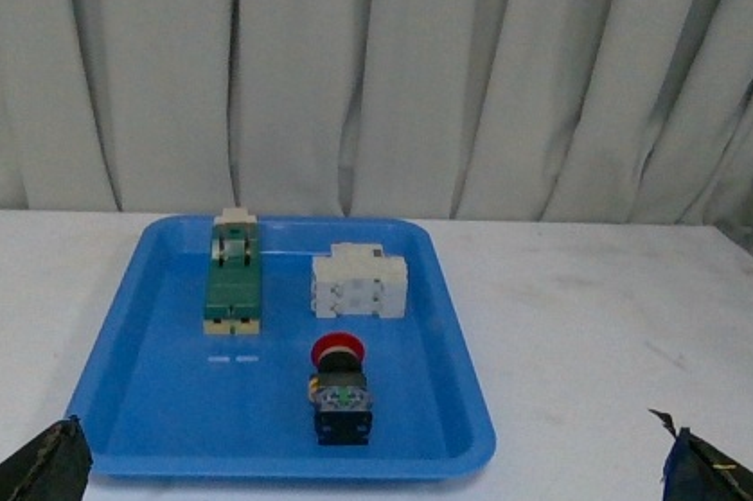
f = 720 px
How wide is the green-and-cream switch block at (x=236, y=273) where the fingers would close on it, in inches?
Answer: 1.7
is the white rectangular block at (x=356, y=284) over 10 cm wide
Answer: No
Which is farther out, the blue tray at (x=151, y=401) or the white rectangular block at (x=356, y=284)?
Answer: white rectangular block
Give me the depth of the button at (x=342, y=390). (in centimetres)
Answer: 46.1
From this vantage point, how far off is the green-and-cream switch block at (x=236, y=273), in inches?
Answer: 23.3
